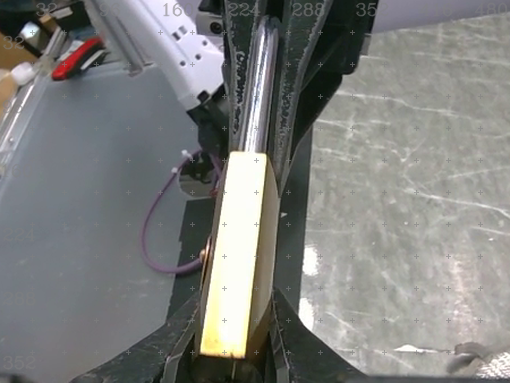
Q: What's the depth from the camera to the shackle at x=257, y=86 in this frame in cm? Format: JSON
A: {"value_cm": 14.0}
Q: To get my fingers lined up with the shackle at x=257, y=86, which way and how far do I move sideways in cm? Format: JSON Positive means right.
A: {"right_cm": 0.6}
